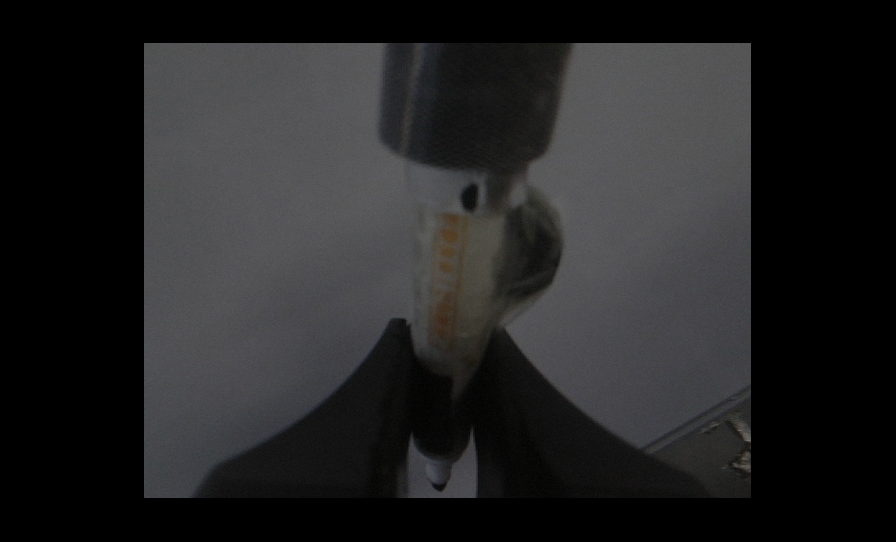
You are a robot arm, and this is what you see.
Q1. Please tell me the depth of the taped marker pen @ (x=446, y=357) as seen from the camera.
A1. 94 mm

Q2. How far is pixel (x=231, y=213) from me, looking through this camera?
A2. 181 mm

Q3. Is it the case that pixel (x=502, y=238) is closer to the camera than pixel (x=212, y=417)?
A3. Yes

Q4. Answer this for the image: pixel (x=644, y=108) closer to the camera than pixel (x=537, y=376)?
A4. No

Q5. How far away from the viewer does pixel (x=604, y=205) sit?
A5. 231 mm

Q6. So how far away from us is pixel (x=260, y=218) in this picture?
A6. 185 mm

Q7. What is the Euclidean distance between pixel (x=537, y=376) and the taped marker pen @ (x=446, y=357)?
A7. 18 mm

